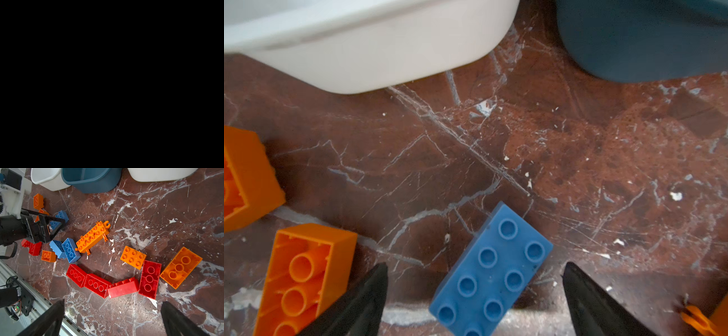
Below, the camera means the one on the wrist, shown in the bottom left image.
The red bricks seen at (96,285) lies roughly 6.2 inches from the fingertips.
